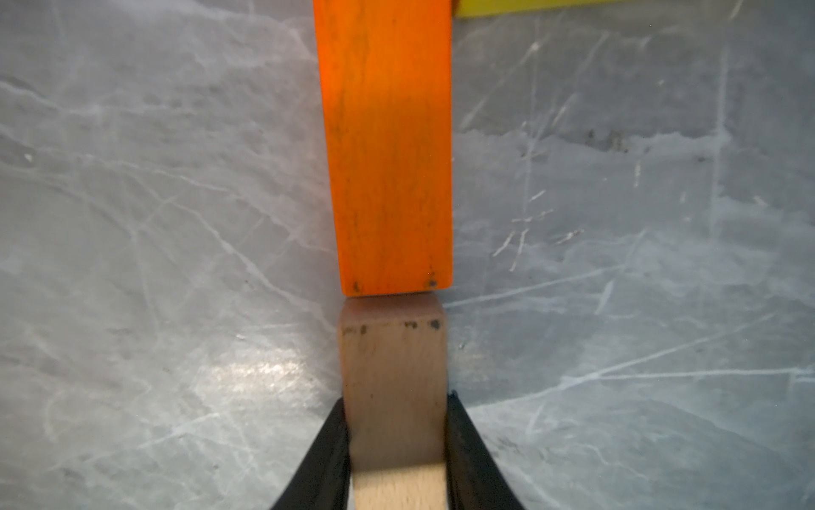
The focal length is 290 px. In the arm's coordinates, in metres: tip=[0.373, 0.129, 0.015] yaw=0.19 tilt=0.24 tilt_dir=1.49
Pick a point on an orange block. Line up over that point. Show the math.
Orange block: at (387, 155)
Where the gripper would land: (401, 412)
Offset right in the image ≈ -0.004 m
Offset up in the image ≈ 0.075 m
Image right, in the arm's axes = (cos(yaw), sin(yaw)) = (cos(0.19), sin(0.19)) = (0.982, 0.189)
Image up, in the arm's axes = (-sin(yaw), cos(yaw)) = (-0.189, 0.982)
Move = offset right * image right + offset up * image up = -0.004 * (0.982, 0.189) + 0.075 * (-0.189, 0.982) = (-0.018, 0.073) m
Target = tip + move = (0.373, 0.129) + (-0.018, 0.073) = (0.355, 0.202) m
Length of the move = sqrt((-0.018)^2 + 0.073^2) = 0.075 m
Lined up before moving (within 0.02 m)? 0.075 >= 0.02, so no
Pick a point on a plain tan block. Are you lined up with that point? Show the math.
Plain tan block: at (393, 366)
Where the gripper would land: (401, 412)
Offset right in the image ≈ -0.003 m
Offset up in the image ≈ 0.027 m
Image right, in the arm's axes = (cos(yaw), sin(yaw)) = (cos(0.19), sin(0.19)) = (0.982, 0.189)
Image up, in the arm's axes = (-sin(yaw), cos(yaw)) = (-0.189, 0.982)
Move = offset right * image right + offset up * image up = -0.003 * (0.982, 0.189) + 0.027 * (-0.189, 0.982) = (-0.008, 0.026) m
Target = tip + move = (0.373, 0.129) + (-0.008, 0.026) = (0.365, 0.155) m
Length of the move = sqrt((-0.008)^2 + 0.026^2) = 0.027 m
Lined up (within 0.02 m)? 0.027 >= 0.02, so no
